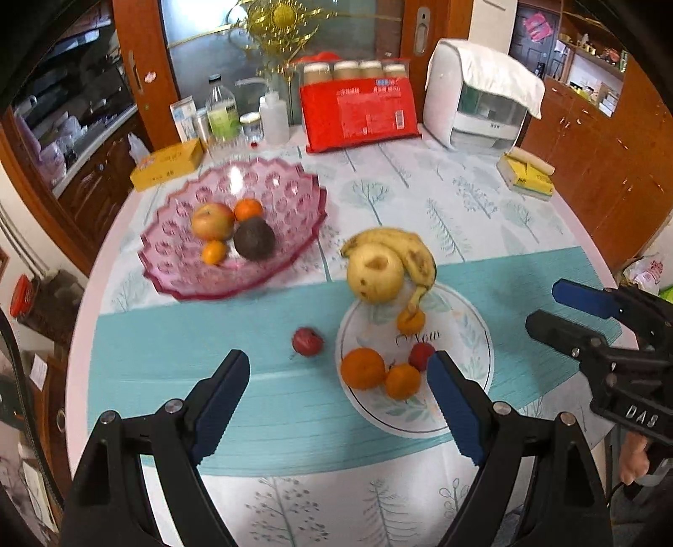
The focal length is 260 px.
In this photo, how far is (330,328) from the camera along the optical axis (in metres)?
0.31

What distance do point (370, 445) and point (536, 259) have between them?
0.41 m

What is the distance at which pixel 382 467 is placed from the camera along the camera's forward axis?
22.0 centimetres

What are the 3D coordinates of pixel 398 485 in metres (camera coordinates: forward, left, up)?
(0.207, -0.067, -0.212)

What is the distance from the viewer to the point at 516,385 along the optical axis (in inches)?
10.15

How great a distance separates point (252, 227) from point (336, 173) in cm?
23.6

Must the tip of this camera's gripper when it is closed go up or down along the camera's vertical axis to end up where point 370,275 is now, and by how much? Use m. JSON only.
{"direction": "up", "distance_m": 0.045}

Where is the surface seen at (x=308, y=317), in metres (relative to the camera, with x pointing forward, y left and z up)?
(0.313, 0.032, -0.040)

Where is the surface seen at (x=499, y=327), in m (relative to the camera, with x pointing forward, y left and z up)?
(0.302, -0.226, -0.059)

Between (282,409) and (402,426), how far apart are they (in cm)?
13.2

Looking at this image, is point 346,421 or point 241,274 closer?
point 346,421

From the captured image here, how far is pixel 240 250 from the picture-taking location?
0.32 meters

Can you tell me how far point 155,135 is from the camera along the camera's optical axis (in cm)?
53.2

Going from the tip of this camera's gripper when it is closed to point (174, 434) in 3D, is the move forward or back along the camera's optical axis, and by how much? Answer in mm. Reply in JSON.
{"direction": "back", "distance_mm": 73}

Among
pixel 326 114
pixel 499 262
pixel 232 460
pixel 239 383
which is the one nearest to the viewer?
pixel 239 383

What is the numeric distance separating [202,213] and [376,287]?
10.35 inches

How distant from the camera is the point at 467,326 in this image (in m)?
0.30

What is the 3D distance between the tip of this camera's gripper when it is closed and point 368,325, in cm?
18.3

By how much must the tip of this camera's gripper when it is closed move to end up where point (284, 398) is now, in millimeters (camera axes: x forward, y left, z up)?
(130, 55, -89)

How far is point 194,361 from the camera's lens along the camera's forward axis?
0.911 ft

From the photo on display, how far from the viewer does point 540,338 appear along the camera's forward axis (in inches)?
4.39

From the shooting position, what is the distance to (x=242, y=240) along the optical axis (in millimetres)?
311

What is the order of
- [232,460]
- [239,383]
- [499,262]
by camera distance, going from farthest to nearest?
[499,262]
[232,460]
[239,383]

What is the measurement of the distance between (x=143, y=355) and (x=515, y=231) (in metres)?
0.65

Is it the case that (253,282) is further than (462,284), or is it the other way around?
(462,284)

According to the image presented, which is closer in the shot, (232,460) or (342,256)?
(232,460)

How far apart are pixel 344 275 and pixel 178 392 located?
0.873ft
